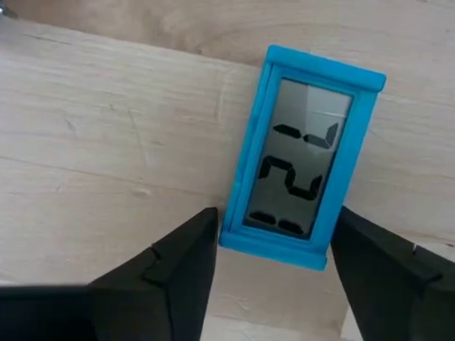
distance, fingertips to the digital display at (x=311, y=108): 4.2 centimetres.
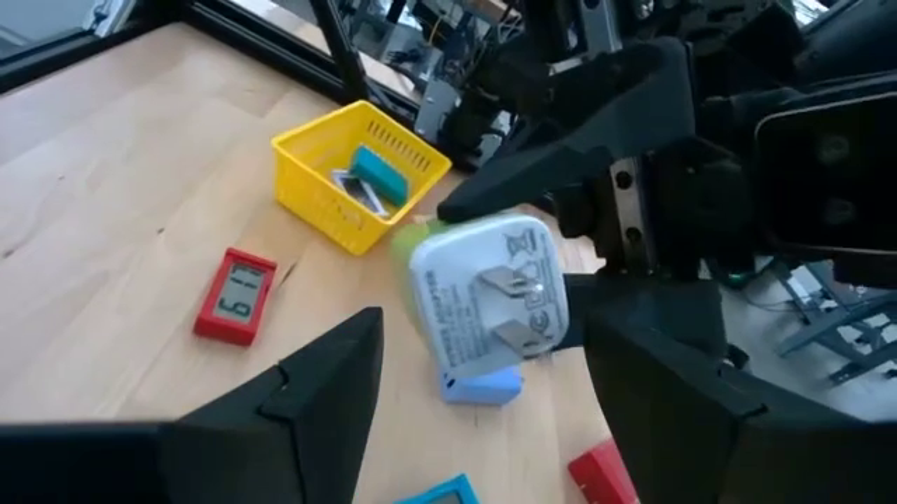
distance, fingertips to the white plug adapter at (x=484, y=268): 1.7 centimetres.
